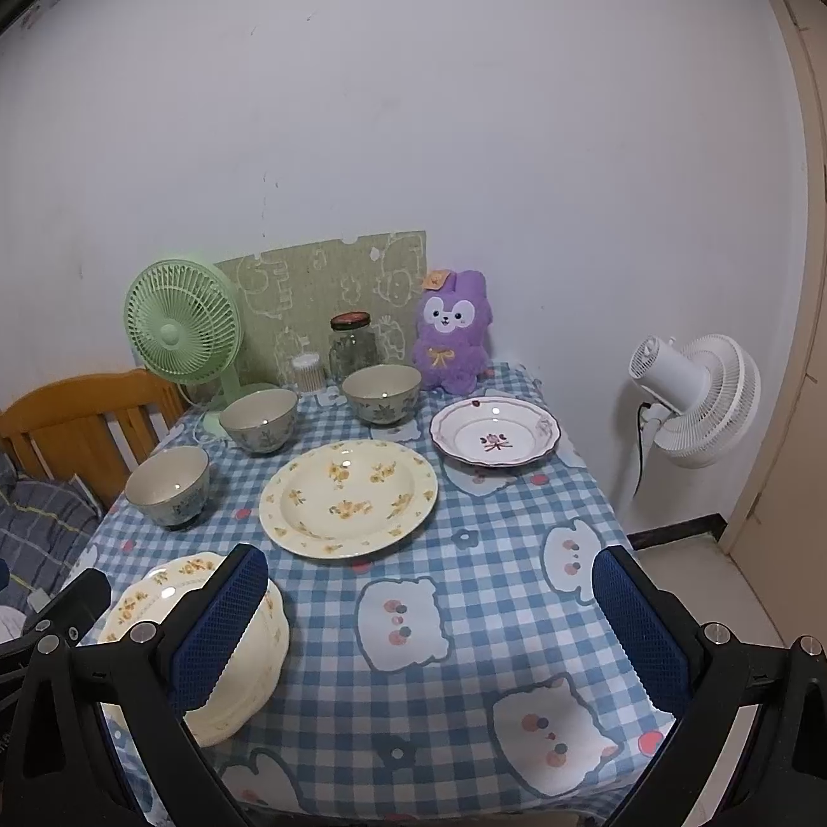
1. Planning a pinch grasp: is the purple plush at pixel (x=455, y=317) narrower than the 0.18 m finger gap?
yes
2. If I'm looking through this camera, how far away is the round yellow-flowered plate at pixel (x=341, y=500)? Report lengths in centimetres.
45.8 cm
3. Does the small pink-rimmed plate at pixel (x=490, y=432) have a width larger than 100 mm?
yes
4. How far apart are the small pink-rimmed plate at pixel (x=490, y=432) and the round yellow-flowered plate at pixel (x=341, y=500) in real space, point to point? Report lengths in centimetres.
23.4 cm
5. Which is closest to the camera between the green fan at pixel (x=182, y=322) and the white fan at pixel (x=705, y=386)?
the green fan
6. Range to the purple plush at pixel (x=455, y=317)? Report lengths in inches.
25.3 in
